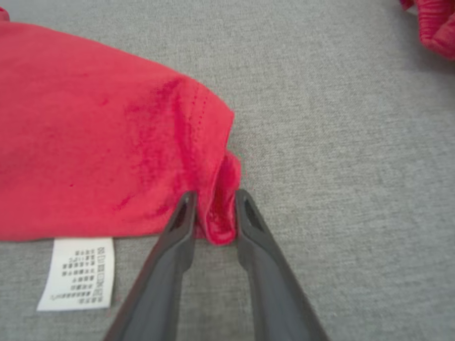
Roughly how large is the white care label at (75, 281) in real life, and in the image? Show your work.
Real span ≈ 2.7 cm
Edges: (74, 238), (76, 310)
Apparent span = sqrt((76 - 74)^2 + (310 - 238)^2) = 72 px
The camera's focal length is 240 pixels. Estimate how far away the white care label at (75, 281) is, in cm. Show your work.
Depth = focal length * real span / apparent span = 240 * 2.7 / 72 = 9.0 cm
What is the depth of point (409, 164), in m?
0.106
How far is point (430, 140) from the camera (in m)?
0.111
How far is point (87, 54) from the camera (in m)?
0.115
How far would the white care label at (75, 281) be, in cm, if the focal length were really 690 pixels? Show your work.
Depth = focal length * real span / apparent span = 690 * 2.7 / 72 = 25.9 cm
